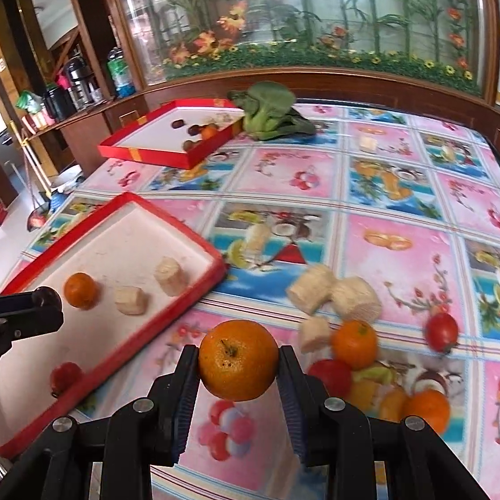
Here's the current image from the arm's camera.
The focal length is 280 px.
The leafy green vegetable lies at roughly 0.38 m from the camera.
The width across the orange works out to 0.03 m.
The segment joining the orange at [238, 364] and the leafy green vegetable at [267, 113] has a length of 0.42 m.
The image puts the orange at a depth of 0.10 m.
